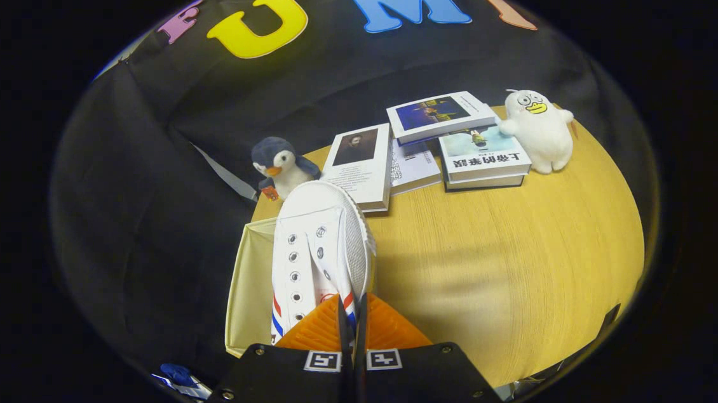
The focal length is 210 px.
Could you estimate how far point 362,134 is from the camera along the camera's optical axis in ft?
1.796

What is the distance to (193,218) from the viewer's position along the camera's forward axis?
2.231 ft

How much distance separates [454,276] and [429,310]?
0.080m

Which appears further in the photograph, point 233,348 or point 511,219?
point 511,219

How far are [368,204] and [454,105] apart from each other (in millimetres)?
353

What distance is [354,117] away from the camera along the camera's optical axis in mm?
699

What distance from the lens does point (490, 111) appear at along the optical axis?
0.362 m

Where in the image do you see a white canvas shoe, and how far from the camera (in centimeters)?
(318, 242), 14.9 centimeters

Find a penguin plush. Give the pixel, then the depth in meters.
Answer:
(280, 165), 0.433 meters

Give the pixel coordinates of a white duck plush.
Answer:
(537,131)

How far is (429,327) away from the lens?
0.273 meters

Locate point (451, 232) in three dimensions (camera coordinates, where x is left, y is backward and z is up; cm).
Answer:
(-17.2, -35.7, -6.4)

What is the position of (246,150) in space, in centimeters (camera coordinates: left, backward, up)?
(50.6, -82.2, 27.3)

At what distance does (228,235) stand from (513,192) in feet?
3.462

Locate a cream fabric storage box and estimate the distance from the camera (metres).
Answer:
[252, 289], 0.293 metres

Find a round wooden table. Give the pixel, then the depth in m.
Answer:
(500, 263), 0.282 m

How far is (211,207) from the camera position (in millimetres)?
777

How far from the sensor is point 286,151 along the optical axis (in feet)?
1.413

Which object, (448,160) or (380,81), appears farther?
(380,81)

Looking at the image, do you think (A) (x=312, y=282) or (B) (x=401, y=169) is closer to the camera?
(A) (x=312, y=282)

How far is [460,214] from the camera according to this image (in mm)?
368

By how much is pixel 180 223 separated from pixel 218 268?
11.26 inches
